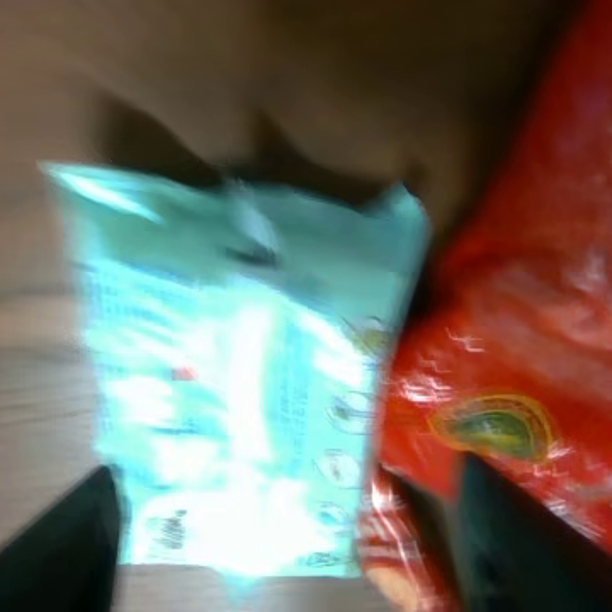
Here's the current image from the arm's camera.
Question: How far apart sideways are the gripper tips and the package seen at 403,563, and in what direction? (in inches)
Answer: right by 1.7 inches

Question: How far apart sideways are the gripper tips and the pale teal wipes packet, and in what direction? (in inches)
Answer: left by 0.2 inches

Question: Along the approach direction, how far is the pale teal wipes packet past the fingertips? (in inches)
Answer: around 1.3 inches

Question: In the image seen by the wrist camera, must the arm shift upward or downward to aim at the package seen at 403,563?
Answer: down

